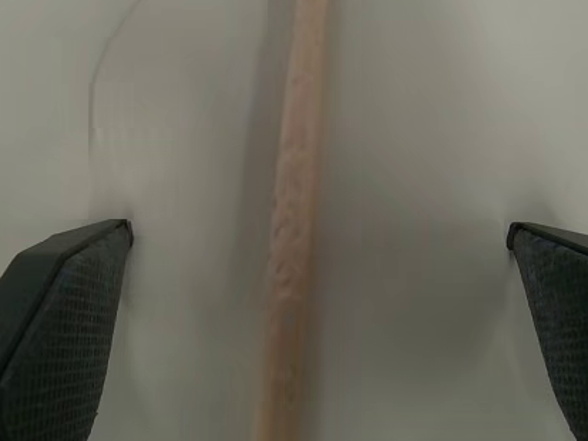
**Would you say point column 541, row 290 sits under 20 cm away from the camera? (Y/N)**
Y.

**Give me the depth of point column 494, row 131. Report lengths in centimeters. A rough figure will do. Use a full sentence.**
Seen from the camera, point column 494, row 131 lies at a depth of 11 cm.

**Length of the straight line joining point column 494, row 131 and point column 167, row 293? Report lengths in centimeters. A rough figure will do. Use a full sentence.**
Going straight from point column 494, row 131 to point column 167, row 293 covers 7 cm.

**Tell me the distance from the viewpoint to point column 167, row 293. Report lengths in centimeters. A rough figure will do. Tell me briefly.**
The depth at point column 167, row 293 is 10 cm.

